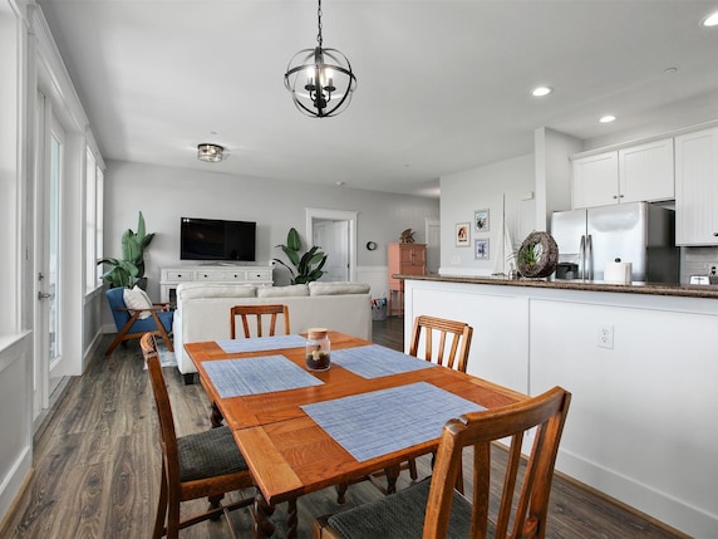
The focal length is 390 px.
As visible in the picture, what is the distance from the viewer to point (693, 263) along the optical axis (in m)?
3.72

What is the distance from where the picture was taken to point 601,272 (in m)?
3.95

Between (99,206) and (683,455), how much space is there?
6.74 metres

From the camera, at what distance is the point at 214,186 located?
6.67 meters

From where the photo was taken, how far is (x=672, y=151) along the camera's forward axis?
11.9 ft

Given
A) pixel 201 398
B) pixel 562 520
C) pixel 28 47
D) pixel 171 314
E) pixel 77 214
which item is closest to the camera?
pixel 562 520

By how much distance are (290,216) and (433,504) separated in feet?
22.9

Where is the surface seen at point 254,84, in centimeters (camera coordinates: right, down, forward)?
(-89, -158, 334)

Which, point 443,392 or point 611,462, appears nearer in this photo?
point 443,392

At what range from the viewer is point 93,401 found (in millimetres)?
3048

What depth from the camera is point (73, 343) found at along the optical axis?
3705mm

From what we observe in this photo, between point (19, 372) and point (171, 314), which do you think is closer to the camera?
point (19, 372)

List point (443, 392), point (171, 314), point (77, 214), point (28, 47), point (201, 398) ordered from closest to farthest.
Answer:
1. point (443, 392)
2. point (28, 47)
3. point (201, 398)
4. point (77, 214)
5. point (171, 314)

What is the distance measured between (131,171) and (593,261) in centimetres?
648

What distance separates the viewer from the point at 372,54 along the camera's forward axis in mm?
2843

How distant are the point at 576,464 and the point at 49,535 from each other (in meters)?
2.39

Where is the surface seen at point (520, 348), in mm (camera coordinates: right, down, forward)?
(960, 470, 2307)

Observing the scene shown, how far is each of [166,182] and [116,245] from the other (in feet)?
4.07

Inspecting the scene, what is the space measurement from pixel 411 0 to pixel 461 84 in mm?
1205

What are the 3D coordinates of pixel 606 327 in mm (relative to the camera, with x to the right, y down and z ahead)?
(1207, 281, 1884)

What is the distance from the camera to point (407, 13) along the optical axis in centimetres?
237

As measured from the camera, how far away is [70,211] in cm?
365
